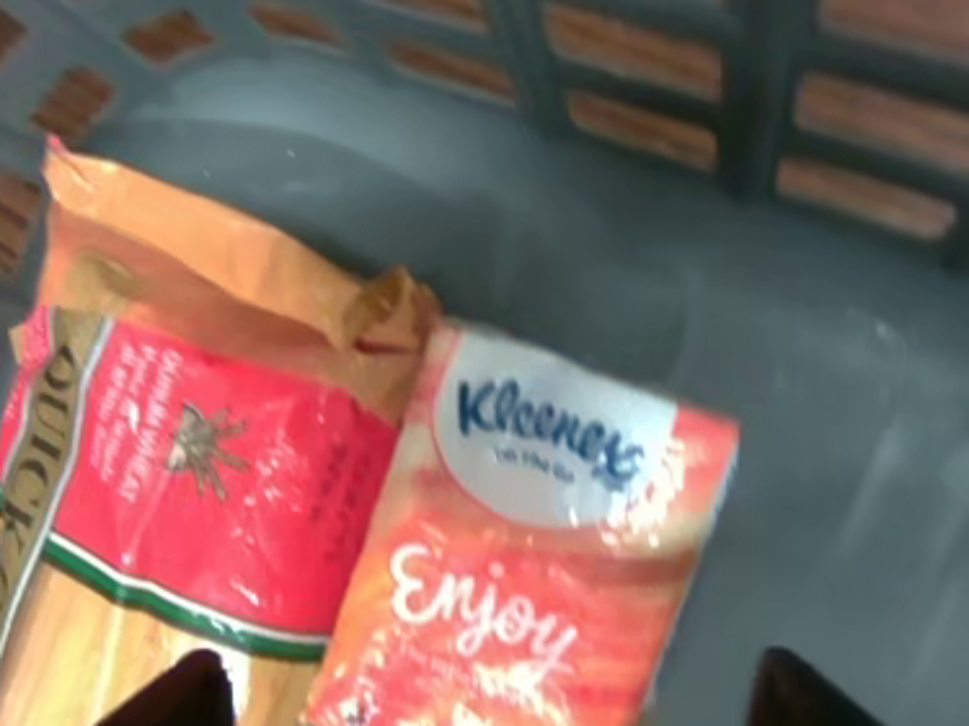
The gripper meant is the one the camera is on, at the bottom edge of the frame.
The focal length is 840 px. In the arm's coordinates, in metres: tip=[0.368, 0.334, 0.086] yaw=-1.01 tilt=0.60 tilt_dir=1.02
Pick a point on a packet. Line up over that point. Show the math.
Packet: pixel (562, 474)
Spot straight below the gripper: (552, 623)
Gap right in the image ≈ 0.002 m
Gap up in the image ≈ 0.025 m
Image right, in the arm's axes = (cos(yaw), sin(yaw)) = (cos(-1.01), sin(-1.01)) = (0.532, -0.847)
Image up, in the arm's axes = (-sin(yaw), cos(yaw)) = (0.847, 0.532)
Move = gap right × image right + gap up × image up = 0.002 × (0.532, -0.847) + 0.025 × (0.847, 0.532) = (0.022, 0.012) m
Goal = tip + move = (0.368, 0.334) + (0.022, 0.012) = (0.390, 0.346) m
Distance to move = √(0.022² + 0.012²) = 0.025 m
Already lined up (within 0.02 m)? 0.025 ≥ 0.02, so no
